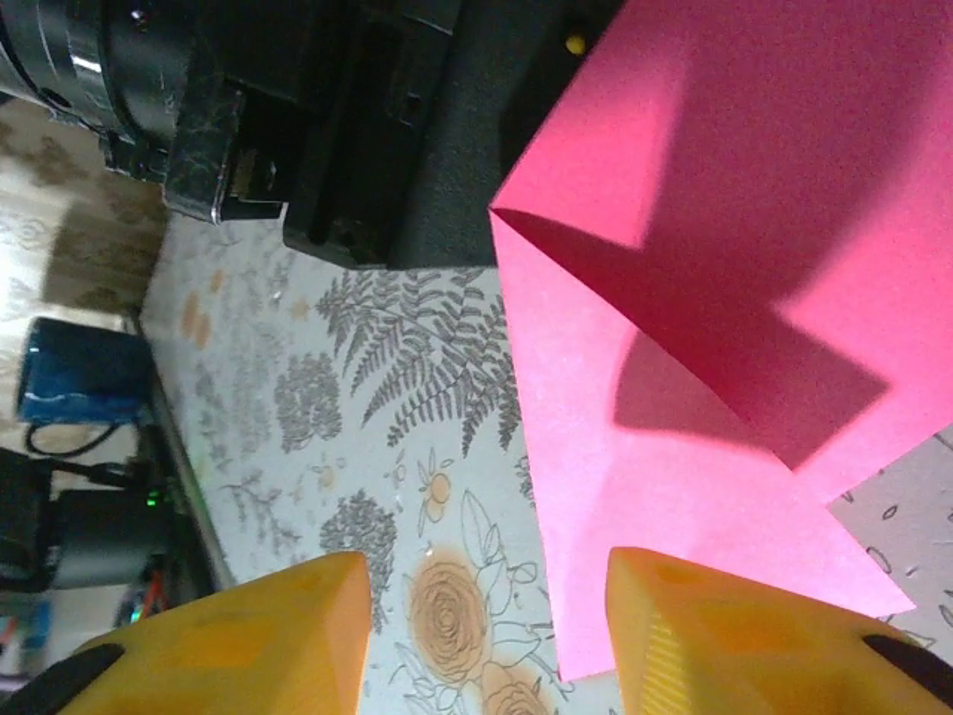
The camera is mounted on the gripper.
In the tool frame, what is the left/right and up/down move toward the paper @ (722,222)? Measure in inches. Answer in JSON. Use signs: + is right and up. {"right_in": 1.6, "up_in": 2.0}
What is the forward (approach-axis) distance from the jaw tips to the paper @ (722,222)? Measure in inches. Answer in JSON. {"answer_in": 1.1}
